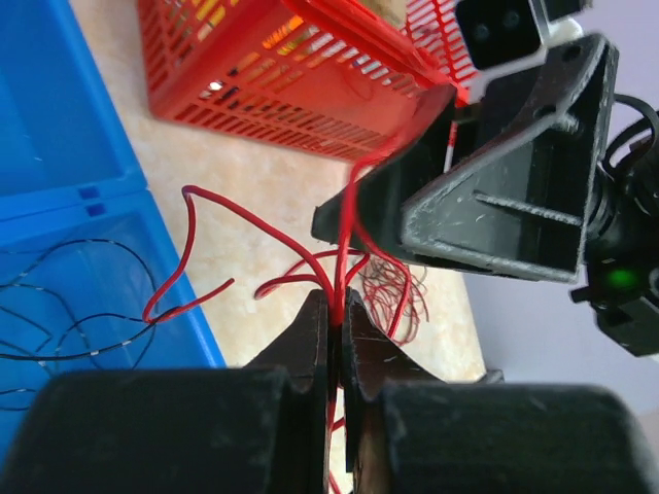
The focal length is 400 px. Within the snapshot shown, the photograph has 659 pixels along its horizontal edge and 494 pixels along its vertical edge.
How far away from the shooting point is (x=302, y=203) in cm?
53.1

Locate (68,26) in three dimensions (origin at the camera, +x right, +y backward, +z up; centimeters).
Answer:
(-16.2, -24.2, 13.5)

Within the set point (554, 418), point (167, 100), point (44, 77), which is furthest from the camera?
point (167, 100)

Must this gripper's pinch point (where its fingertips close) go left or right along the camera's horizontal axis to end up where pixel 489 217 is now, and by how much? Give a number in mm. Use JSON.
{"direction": "right", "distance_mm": 56}

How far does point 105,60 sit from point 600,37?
15.57 inches

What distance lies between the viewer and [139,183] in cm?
25.4

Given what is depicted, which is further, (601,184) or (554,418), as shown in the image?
(601,184)

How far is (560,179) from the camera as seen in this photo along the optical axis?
0.161 meters

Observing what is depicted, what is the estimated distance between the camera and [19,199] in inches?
8.05

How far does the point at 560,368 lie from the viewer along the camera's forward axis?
31.85 inches

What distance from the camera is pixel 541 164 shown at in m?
0.163

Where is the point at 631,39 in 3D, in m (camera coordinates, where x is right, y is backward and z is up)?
(0.525, -0.704, 0.368)

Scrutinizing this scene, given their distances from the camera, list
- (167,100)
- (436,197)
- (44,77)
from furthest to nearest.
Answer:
(167,100) > (44,77) > (436,197)

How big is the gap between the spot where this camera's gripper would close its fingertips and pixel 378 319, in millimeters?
461

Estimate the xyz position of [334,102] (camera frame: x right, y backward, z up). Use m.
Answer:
(-0.001, -0.393, 0.142)

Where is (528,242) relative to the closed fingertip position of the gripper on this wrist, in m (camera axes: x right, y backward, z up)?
(0.076, -0.010, 0.021)

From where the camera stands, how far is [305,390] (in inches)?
1.64

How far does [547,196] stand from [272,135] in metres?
0.354

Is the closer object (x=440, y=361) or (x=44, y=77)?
(x=44, y=77)

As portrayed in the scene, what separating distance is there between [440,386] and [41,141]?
36.1cm

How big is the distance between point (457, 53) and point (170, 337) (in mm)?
557

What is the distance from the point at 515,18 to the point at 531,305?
0.743 metres

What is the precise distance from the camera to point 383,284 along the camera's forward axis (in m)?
0.614

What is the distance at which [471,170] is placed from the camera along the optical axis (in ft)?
0.458

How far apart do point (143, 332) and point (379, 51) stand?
0.271 meters

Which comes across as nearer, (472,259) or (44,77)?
(472,259)

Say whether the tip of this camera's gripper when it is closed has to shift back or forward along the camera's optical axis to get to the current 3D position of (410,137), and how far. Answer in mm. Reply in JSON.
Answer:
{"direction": "forward", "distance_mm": 56}
